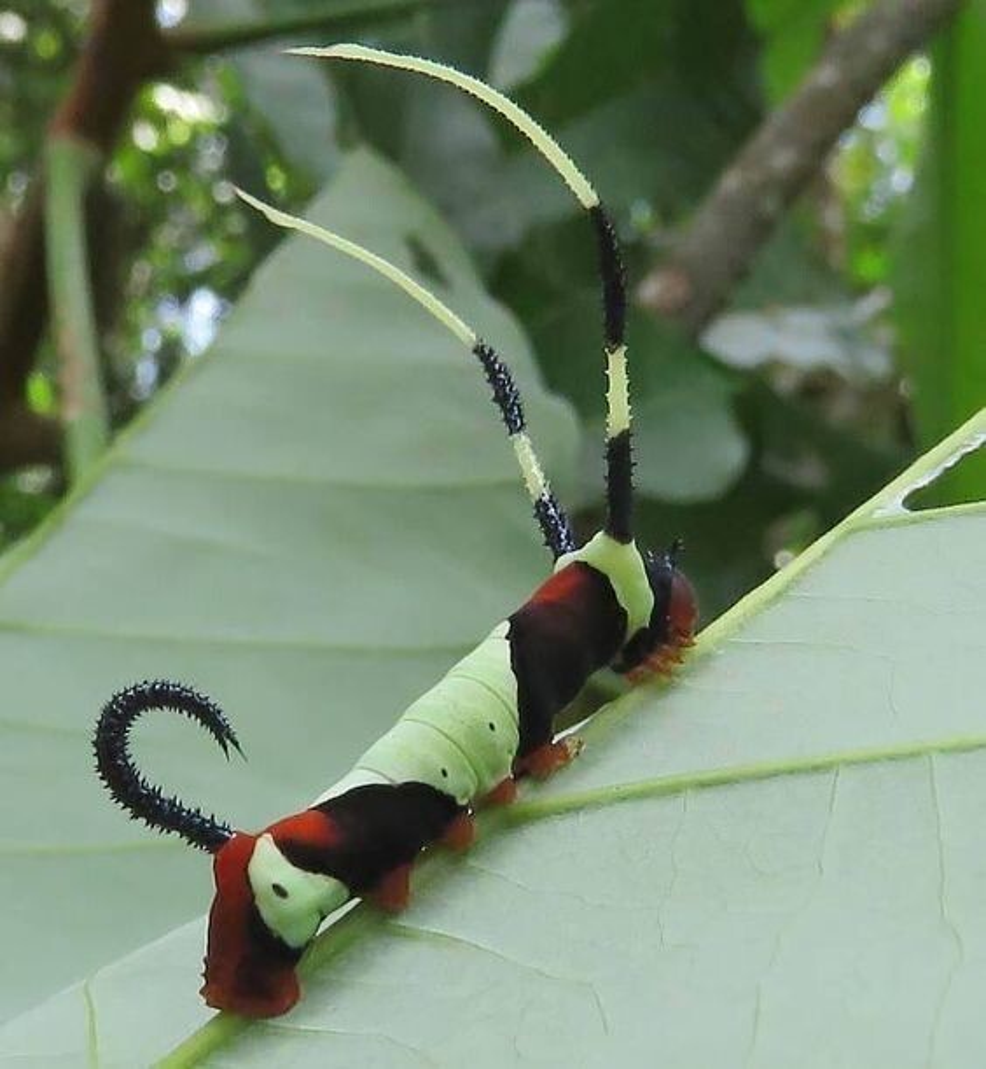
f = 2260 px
Is it the point at (327, 398) or the point at (960, 693) that's closer to the camera?
the point at (960, 693)
Tell me the distance between the camera and the caterpillar.
Somewhere near 0.129 m.
Depth reading at the point at (343, 737)?
Around 0.159 m.
Camera-to-point at (254, 627) range?
I'd estimate 0.166 m.
What's the length of the vector from the point at (327, 398) to the caterpillar at pixel (465, 704)?
I'd say 0.062 m.
